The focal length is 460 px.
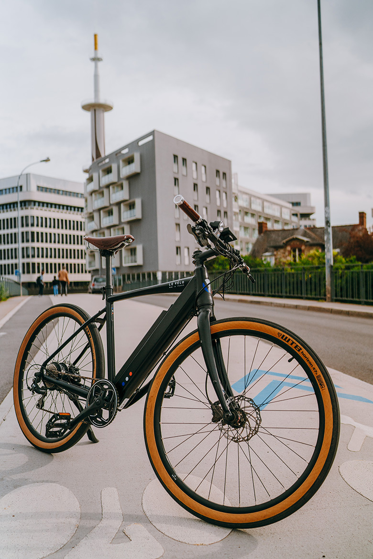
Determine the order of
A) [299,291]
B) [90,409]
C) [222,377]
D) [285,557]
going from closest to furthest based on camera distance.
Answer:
1. [285,557]
2. [222,377]
3. [90,409]
4. [299,291]

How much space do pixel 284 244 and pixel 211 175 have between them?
13.1m

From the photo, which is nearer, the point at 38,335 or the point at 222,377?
the point at 222,377

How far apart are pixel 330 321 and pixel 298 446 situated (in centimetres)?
932

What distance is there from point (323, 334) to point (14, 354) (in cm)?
555

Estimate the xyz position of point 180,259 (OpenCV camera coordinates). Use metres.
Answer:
(-0.77, -2.35, 55.38)

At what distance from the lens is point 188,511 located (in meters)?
2.06

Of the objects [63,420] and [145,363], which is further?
[63,420]

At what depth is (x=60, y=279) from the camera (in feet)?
82.5

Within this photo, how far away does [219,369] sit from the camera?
2111 millimetres

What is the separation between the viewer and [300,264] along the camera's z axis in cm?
2345

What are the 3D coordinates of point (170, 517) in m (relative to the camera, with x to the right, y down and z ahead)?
(-0.07, 1.08, 2.10)

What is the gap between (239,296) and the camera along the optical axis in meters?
23.6

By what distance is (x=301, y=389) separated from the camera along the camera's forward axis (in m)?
3.86

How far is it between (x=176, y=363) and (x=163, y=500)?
71cm

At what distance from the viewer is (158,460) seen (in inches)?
83.4

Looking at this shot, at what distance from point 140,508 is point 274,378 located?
2423 mm

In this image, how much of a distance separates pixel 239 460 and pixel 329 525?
2.48ft

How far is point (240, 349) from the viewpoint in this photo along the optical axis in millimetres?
2697

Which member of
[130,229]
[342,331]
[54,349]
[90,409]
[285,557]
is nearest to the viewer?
[285,557]

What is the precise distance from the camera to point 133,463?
107 inches

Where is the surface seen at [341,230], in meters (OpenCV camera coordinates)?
(20.17, -6.36, 60.28)
